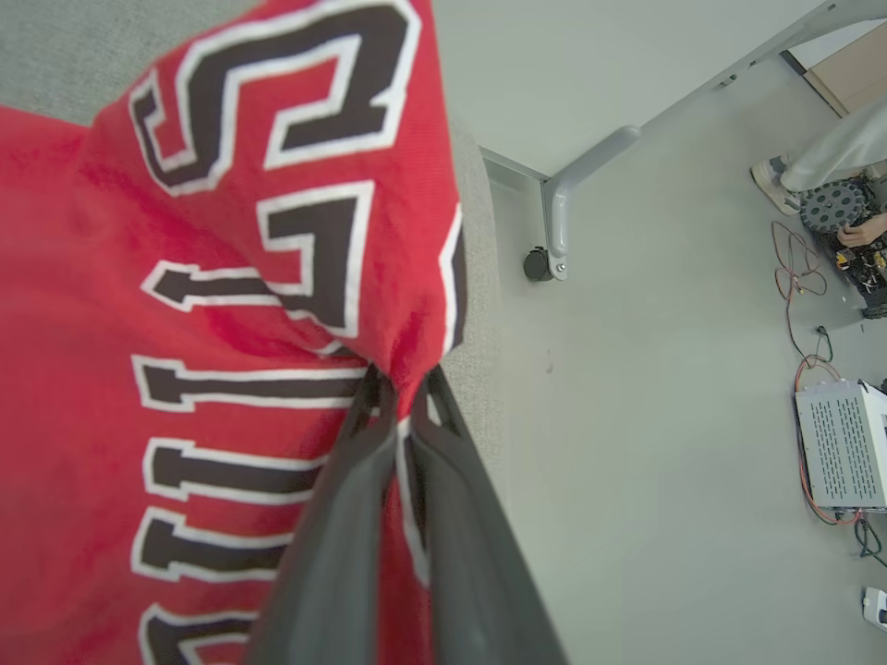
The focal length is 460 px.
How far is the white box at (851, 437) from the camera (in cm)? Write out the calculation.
Actual size ≈ 33.1 cm
Edges: (841, 378), (864, 509)
Size in pixels = √((864 - 841)² + (509 - 378)²) = 133 px
Depth = focal length · actual size / size in pixels = 460 · 33.1 / 133 = 114.5 cm
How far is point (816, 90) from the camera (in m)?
2.289
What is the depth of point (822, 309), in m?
1.582
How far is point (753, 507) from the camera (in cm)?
106.2
